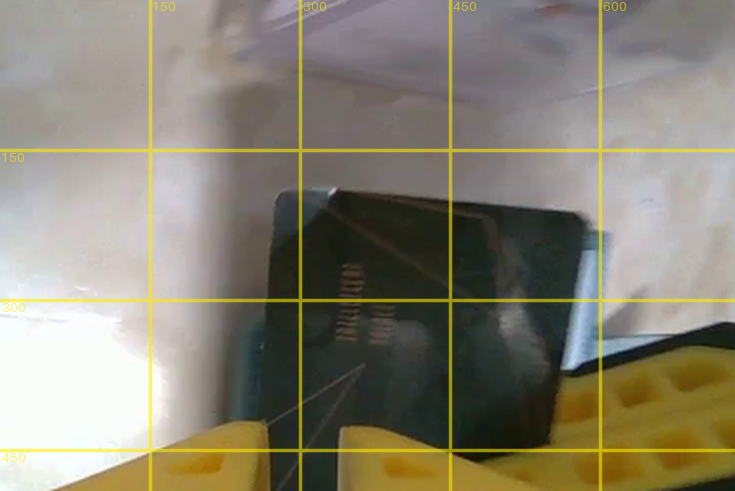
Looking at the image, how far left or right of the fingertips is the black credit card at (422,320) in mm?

20 to the right

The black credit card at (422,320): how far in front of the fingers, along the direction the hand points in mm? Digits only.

41

